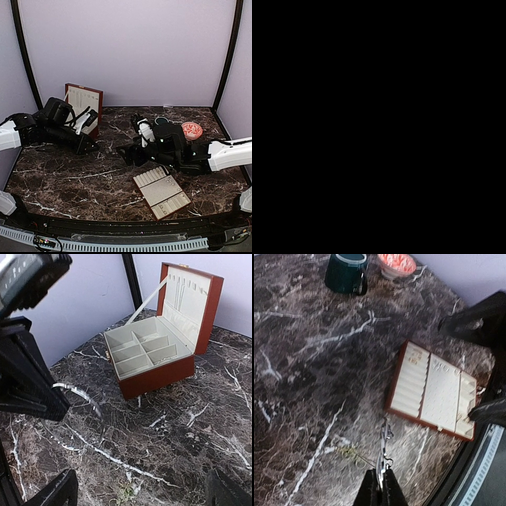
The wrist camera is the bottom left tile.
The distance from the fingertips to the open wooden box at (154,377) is 31.3cm.
